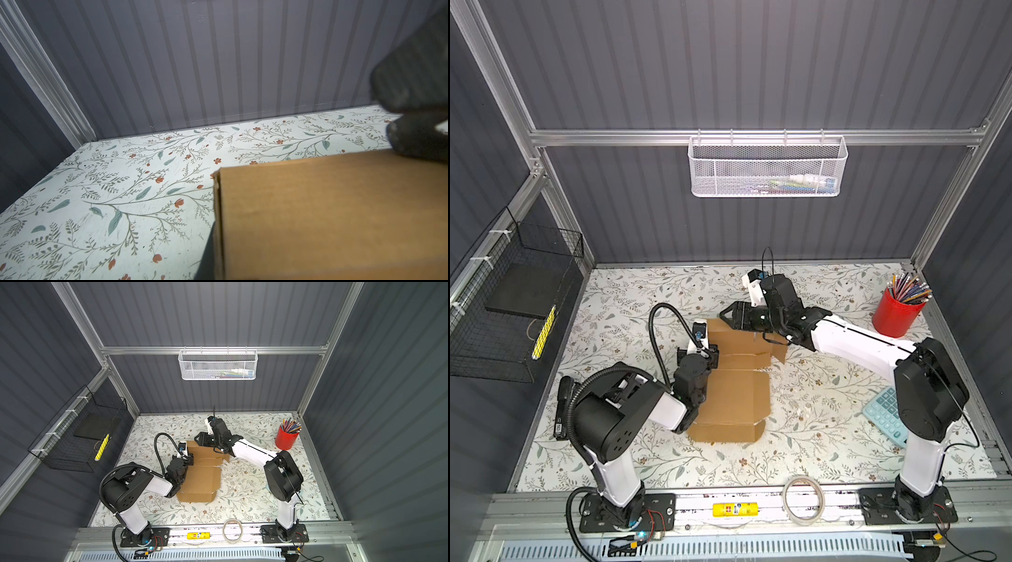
> What is the depth value of the point at column 388, row 159, in mm? Roughly is fine. Leave out the unit.
76
> Depth estimate for the point at column 123, row 203, please. In mm, please. Roughly is fine. Leave out the unit.
268
> I need the actual distance from the point at column 388, row 159 to the point at column 223, row 80, not the on-screen one. In mm, please. Roughly is fine. Leave out the unit.
403
> What's the depth of the point at column 343, row 93 in this frame, in mm? Roughly is fine. Leave out the unit.
462
> Give the depth of the point at column 71, row 109 relative to the camera. In mm, please. Roughly is fine. Leave out the unit.
449
> Distance between the point at column 71, row 109 and the point at column 342, row 26 please
In mm, please. Roughly is fine. Leave out the unit.
744
> Checking: how far is the point at column 223, row 80 from my camera right now, in mm? Roughly is fine. Leave out the unit.
435
> Does the point at column 211, row 128 fall at a range of less than 200 millimetres from the camera? Yes or no?
no
